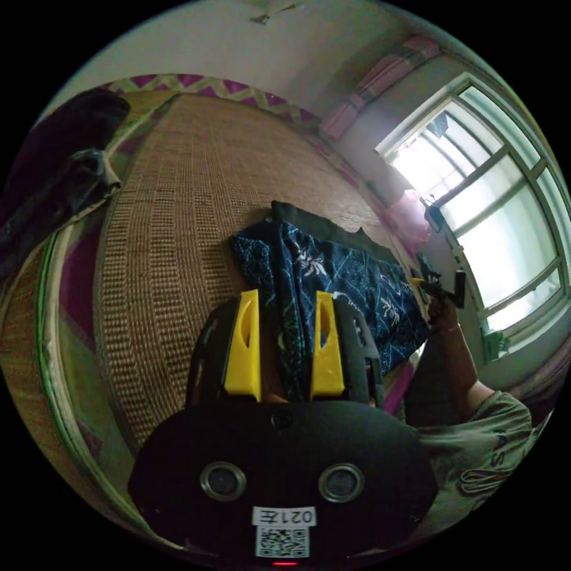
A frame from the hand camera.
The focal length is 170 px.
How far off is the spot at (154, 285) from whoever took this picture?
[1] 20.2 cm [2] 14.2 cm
[1]
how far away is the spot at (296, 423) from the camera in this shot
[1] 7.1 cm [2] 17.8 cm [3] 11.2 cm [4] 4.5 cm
[4]
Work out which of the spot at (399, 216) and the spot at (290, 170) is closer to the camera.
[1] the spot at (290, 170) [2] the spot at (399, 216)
[1]
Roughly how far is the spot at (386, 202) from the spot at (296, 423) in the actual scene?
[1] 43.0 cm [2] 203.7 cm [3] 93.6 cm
[2]
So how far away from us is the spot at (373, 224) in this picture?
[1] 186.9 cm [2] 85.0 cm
[2]
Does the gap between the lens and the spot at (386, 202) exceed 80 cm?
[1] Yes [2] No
[1]
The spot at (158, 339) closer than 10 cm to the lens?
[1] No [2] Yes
[1]
